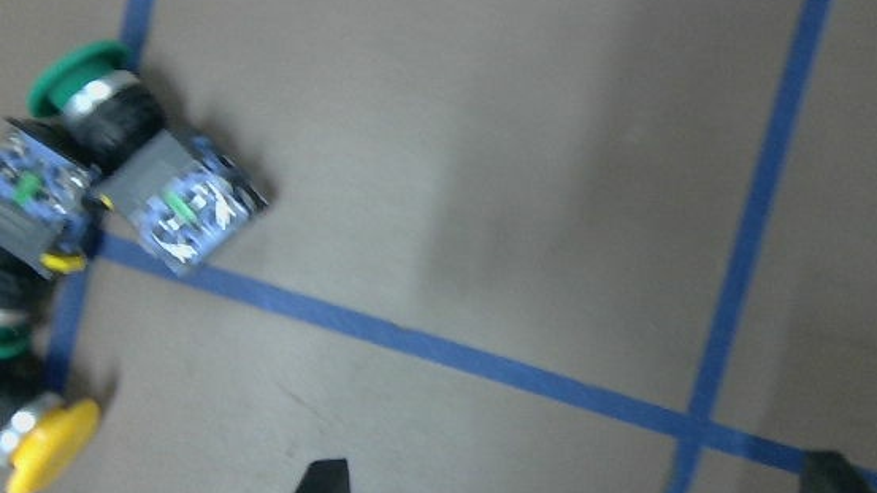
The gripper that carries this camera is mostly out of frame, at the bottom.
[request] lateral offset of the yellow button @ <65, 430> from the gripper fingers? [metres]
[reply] left by 0.171m
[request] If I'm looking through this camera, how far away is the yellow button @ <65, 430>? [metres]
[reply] 0.259m
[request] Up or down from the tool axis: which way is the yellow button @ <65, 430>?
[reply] down
